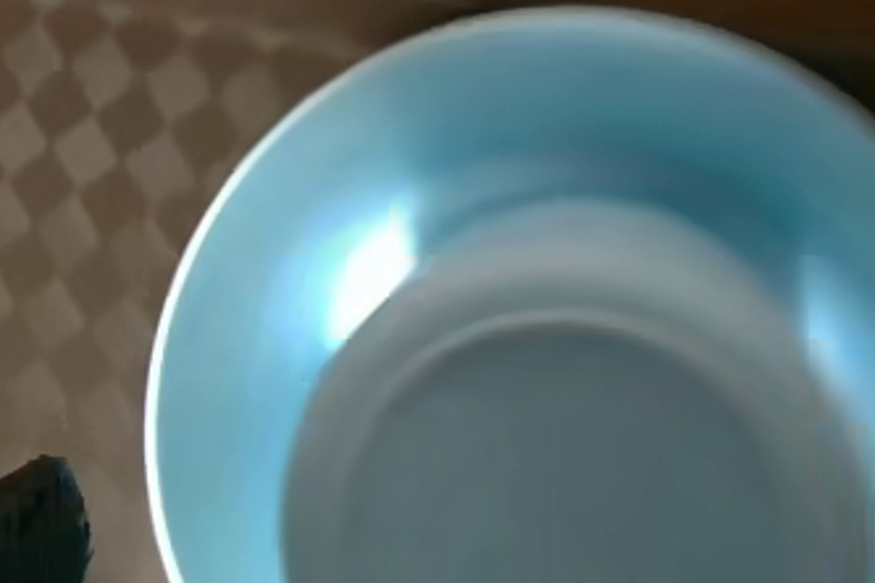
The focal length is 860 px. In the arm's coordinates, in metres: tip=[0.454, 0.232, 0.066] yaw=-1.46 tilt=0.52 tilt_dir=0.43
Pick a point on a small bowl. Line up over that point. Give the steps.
Small bowl: pixel (584, 382)
Going straight down, the gripper lands at: (526, 431)
Gap right in the picture ≈ 0.011 m
Gap up in the picture ≈ 0.010 m
Picture right, in the arm's axes = (cos(yaw), sin(yaw)) = (cos(-1.46), sin(-1.46)) = (0.111, -0.994)
Picture up, in the arm's axes = (-sin(yaw), cos(yaw)) = (0.994, 0.111)
Move = gap right * picture right + gap up * picture up = 0.011 * (0.111, -0.994) + 0.010 * (0.994, 0.111) = (0.011, -0.010) m
Goal = tip + move = (0.454, 0.232) + (0.011, -0.010) = (0.465, 0.222) m
Length of the move = sqrt(0.011^2 + (-0.010)^2) = 0.015 m
Lined up already (within 0.02 m)? 0.015 < 0.02, so yes
